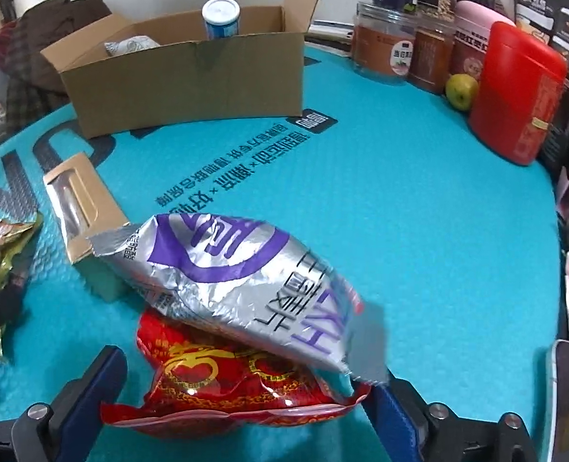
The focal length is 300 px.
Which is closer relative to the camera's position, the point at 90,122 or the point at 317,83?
the point at 90,122

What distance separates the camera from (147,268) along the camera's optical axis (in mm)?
97

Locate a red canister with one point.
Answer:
(517,94)

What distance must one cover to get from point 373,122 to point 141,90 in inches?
8.86

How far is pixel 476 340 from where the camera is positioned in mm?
138

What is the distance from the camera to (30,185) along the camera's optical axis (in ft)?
0.707

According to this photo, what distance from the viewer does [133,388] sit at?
11.5 centimetres

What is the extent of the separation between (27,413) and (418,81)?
49.8 cm

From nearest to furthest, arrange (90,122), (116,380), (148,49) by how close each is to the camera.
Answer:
(116,380) → (148,49) → (90,122)

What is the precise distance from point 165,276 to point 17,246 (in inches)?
4.44

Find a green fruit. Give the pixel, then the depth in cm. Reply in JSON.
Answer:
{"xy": [460, 90], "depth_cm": 30.9}

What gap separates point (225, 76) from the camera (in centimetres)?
23.3

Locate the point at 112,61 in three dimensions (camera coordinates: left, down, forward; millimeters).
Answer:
(142, -156, 199)

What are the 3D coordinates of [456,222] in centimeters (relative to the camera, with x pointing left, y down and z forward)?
(-13.0, -1.0, 19.7)

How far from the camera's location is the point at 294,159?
231 millimetres

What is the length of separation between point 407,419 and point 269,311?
55 mm

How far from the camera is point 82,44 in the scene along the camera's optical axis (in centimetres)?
23.3

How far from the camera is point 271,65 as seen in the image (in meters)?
0.230

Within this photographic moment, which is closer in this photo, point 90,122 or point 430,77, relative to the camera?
point 90,122
